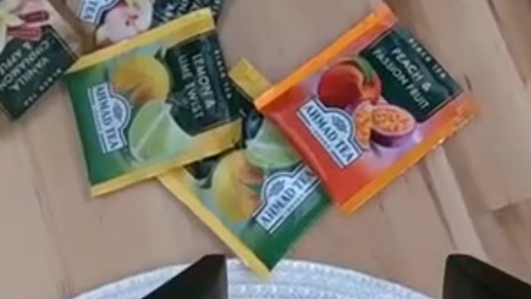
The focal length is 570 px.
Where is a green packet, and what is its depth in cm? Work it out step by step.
Location: (252, 189)
Edges: (202, 221), (283, 138)
Size in the image = √((283 − 202)² + (221 − 138)²) = 116 px
True size ≈ 5.1 cm
Distance from the camera = focal length × true size / size in the image = 570 × 5.1 / 116 = 25.1 cm
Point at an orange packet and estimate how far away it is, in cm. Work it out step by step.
Location: (370, 106)
Edges: (303, 158), (430, 55)
Size in the image = √((430 − 303)² + (158 − 55)²) = 164 px
True size ≈ 7.4 cm
Distance from the camera = focal length × true size / size in the image = 570 × 7.4 / 164 = 25.7 cm
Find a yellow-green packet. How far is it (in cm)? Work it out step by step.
Location: (150, 83)
Edges: (77, 128), (226, 76)
Size in the image = √((226 − 77)² + (128 − 76)²) = 158 px
True size ≈ 7.3 cm
Distance from the camera = focal length × true size / size in the image = 570 × 7.3 / 158 = 26.3 cm
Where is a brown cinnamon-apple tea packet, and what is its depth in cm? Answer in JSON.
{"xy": [6, 39], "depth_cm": 26.5}
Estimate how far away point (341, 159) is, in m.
0.24
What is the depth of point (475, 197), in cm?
24.7
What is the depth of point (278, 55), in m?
0.26
